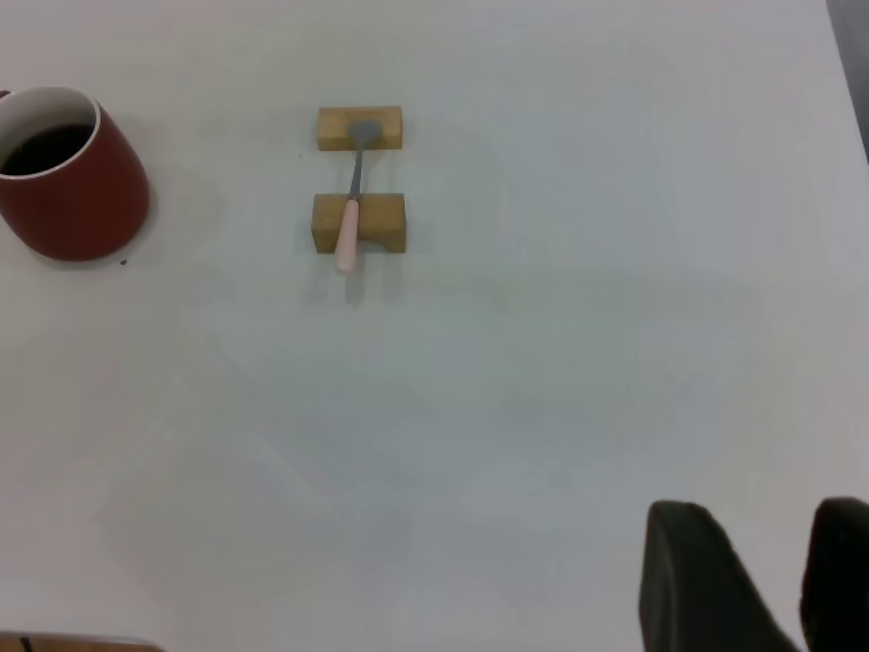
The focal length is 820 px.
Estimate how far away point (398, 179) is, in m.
0.584
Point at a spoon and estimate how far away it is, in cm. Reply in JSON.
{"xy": [363, 132], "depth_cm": 58.7}
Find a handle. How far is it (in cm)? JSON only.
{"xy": [345, 251], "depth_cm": 52.4}
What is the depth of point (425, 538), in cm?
46.2
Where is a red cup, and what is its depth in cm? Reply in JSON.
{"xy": [79, 209], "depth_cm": 51.8}
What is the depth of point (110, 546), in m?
0.465
